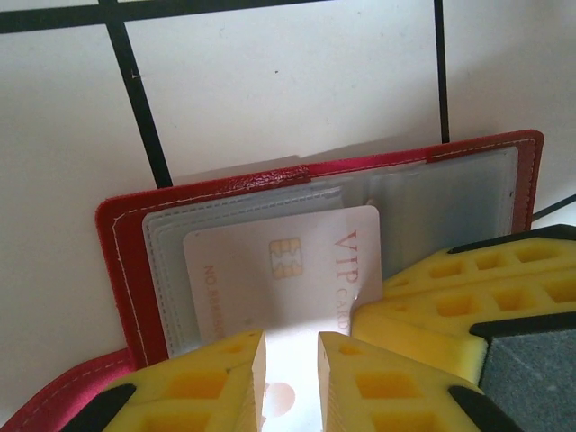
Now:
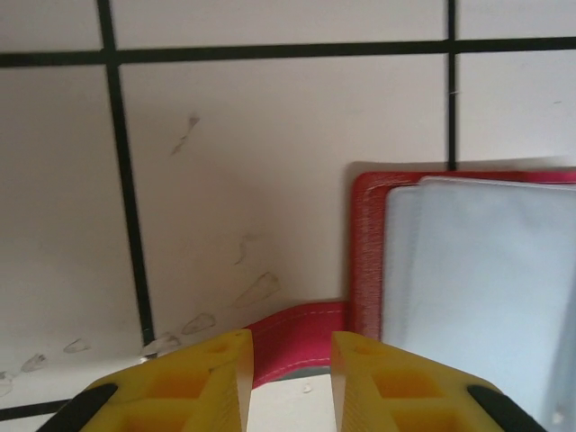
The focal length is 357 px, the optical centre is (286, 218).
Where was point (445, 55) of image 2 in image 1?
[106, 27]
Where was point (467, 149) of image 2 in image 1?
[175, 146]
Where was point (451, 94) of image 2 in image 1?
[130, 79]
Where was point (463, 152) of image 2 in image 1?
[171, 150]
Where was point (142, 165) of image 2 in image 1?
out of view
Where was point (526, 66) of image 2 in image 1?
[226, 30]
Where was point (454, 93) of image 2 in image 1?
[135, 77]
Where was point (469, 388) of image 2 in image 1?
on the gripper
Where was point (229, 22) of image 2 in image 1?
out of view
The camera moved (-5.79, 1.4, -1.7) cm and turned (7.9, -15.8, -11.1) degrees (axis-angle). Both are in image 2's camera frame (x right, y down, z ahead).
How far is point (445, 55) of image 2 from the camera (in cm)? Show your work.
Match in image 1: (106, 27)
Lens distortion: small
With the camera's turn undone = (106, 27) rotated by (-7.9, 15.8, 11.1) degrees = (253, 80)
Shift in x = 253 − 445 = -192 px
Pixels from centre = 253 − 286 = -33 px
Depth = (focal length × move right − pixels from centre × move ahead) / shift = (357 × (-5.79) − (-33) × (-1.7)) / (-192) = (-2067.03 − 56.1) / (-192) = -2123.13 / (-192) = 11.1 cm
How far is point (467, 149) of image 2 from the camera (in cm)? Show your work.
Match in image 1: (175, 146)
Lens distortion: small
With the camera's turn undone = (175, 146) rotated by (-7.9, 15.8, 11.1) degrees = (288, 188)
Shift in x = 288 − 467 = -179 px
Pixels from centre = 288 − 286 = 2 px
Depth = (focal length × move right − pixels from centre × move ahead) / shift = (357 × (-5.79) − 2 × (-1.7)) / (-179) = (-2067.03 − (-3.4)) / (-179) = -2063.63 / (-179) = 11.5 cm
